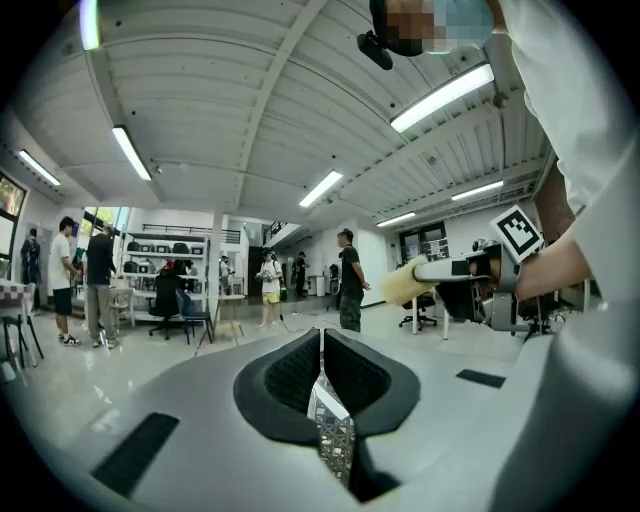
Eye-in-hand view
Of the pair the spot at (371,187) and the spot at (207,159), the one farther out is the spot at (371,187).
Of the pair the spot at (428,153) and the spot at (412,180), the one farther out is the spot at (412,180).
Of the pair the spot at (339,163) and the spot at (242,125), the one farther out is the spot at (339,163).
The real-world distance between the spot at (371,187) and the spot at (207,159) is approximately 10.2 feet.
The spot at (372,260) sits 14.7 feet from the camera.
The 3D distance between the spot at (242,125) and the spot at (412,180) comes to 10.3 feet.
